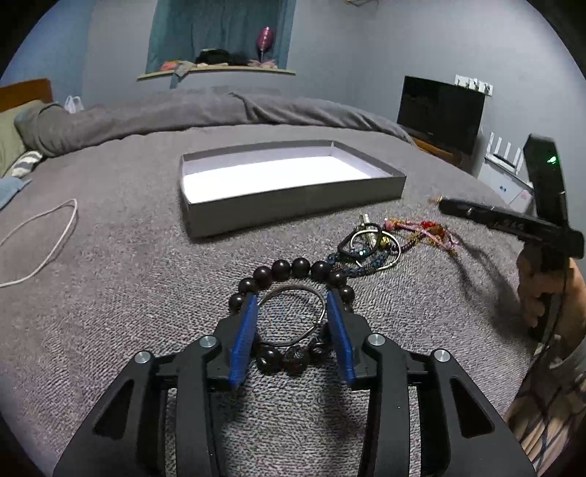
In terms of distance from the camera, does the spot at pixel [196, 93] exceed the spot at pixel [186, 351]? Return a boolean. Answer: True
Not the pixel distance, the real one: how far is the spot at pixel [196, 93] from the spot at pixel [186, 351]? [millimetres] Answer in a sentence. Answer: Measured point to point, the spot at pixel [196, 93] and the spot at pixel [186, 351] are 1309 mm apart.
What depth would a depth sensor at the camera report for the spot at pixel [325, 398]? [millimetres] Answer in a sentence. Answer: The distance between the lens and the spot at pixel [325, 398] is 103 mm.
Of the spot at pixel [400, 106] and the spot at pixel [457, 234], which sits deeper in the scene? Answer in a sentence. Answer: Of the spot at pixel [400, 106] and the spot at pixel [457, 234], the one with the larger depth is the spot at pixel [400, 106].
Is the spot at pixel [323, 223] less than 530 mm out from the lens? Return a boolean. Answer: True
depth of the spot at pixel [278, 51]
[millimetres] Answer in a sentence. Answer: Relative to the camera, the spot at pixel [278, 51] sits at a depth of 1768 mm.
